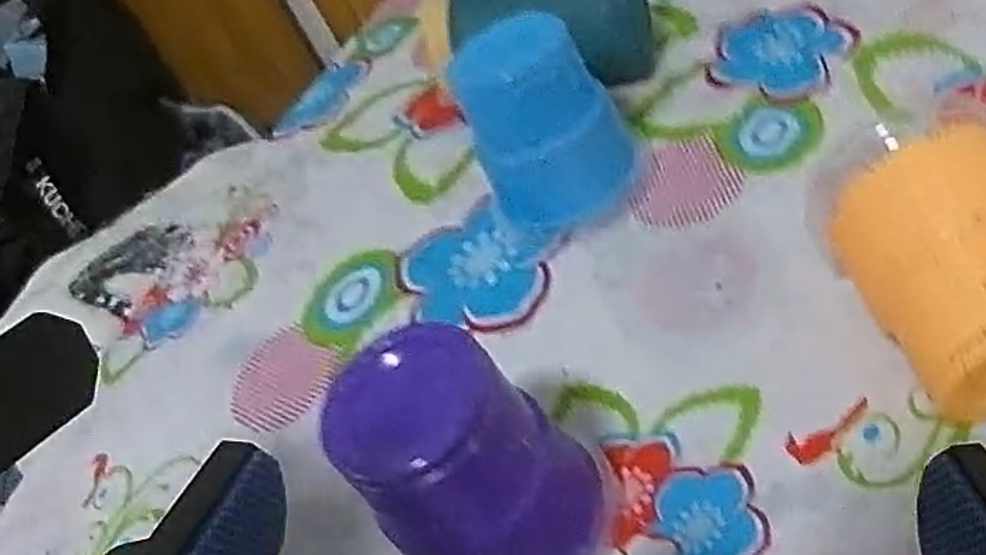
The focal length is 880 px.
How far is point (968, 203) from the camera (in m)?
0.238
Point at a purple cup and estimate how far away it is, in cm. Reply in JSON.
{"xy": [460, 464], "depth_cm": 21.7}
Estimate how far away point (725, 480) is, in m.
0.270
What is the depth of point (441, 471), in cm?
21.5
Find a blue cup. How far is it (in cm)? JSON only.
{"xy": [554, 145], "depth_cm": 35.1}
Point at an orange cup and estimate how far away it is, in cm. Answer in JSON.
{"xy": [932, 227], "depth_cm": 23.9}
